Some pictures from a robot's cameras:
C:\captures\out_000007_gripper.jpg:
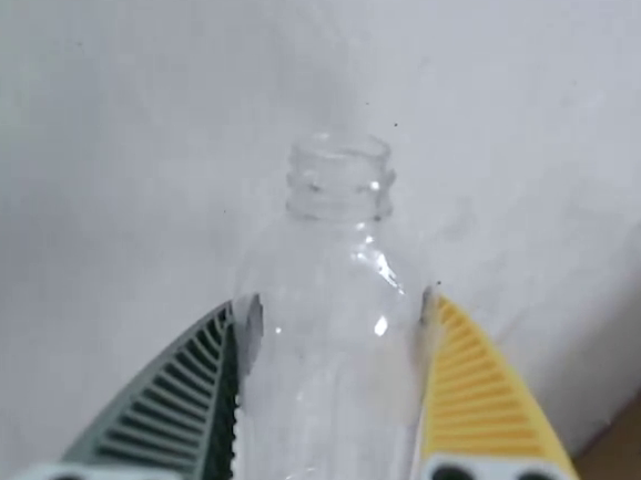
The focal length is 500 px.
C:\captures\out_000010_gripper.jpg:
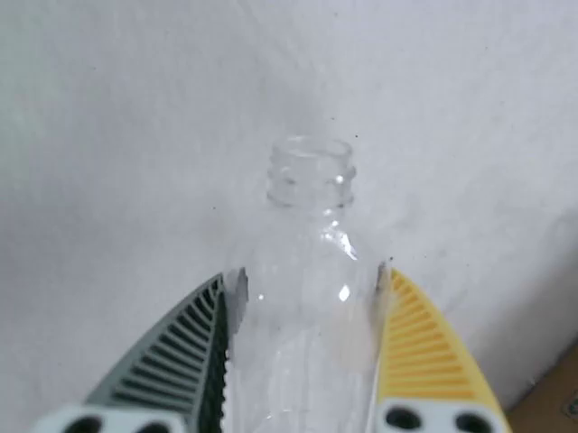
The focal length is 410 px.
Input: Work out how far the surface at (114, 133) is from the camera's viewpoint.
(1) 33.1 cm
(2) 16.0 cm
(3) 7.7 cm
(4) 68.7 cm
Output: 2
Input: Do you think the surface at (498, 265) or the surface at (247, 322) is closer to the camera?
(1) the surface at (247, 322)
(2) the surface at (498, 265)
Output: 1
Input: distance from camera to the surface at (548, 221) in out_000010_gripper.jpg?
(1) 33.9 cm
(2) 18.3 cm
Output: 2
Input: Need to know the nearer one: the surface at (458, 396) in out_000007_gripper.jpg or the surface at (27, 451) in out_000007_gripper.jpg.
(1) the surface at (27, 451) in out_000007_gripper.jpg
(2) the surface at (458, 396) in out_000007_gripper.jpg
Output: 2
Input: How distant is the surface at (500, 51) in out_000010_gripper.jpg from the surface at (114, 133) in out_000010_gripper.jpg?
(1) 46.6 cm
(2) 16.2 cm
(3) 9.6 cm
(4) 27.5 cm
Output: 2
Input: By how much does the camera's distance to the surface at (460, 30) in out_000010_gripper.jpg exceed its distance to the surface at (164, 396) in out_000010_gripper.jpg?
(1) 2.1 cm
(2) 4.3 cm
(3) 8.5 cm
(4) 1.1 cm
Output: 3
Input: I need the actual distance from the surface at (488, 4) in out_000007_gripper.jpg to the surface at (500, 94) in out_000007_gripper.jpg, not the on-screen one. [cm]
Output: 3.0 cm
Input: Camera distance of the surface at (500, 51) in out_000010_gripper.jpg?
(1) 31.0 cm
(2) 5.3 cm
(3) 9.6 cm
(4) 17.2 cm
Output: 4
